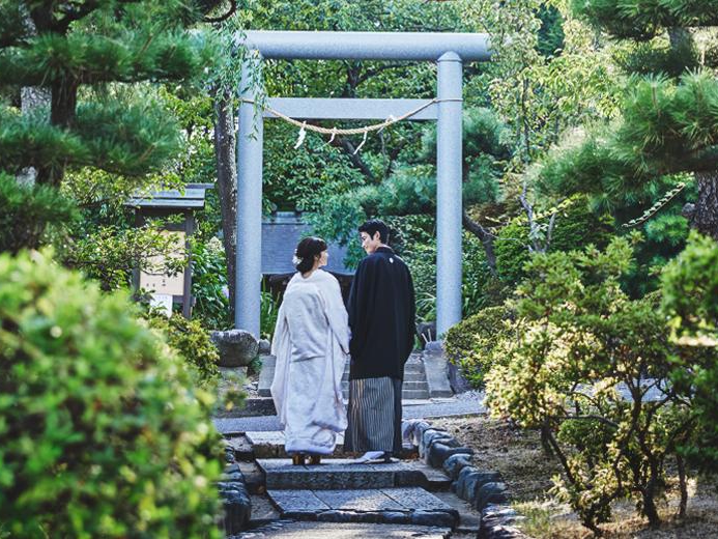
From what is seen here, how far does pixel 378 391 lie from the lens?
864cm

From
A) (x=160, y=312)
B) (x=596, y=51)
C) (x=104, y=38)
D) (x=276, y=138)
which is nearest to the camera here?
(x=104, y=38)

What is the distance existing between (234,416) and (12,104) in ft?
15.7

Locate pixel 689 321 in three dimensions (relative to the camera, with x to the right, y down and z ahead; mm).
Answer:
(1231, 195, 4174)

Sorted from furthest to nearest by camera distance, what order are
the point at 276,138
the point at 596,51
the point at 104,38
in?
1. the point at 276,138
2. the point at 596,51
3. the point at 104,38

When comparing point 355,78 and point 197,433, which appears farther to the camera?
point 355,78

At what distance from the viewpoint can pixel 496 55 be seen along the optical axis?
44.6ft

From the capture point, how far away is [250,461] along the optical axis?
8.76 m

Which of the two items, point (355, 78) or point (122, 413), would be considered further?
point (355, 78)

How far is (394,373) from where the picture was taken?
28.4 ft

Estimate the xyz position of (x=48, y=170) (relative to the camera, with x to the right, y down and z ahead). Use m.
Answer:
(-1.58, -0.50, 5.69)

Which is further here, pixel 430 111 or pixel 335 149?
pixel 335 149

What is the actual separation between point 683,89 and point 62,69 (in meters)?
3.22

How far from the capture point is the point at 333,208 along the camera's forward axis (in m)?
19.3

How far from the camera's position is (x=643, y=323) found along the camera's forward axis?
498 centimetres

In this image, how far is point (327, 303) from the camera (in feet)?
27.9

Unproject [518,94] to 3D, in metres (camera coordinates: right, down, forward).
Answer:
(1.90, -2.08, 13.32)

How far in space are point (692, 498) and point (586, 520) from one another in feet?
3.81

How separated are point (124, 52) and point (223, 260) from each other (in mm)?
14107

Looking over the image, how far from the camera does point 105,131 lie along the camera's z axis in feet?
18.9

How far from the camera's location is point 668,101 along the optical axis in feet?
19.8

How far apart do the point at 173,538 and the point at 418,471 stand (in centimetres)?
546

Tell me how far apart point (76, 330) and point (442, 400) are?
1109cm
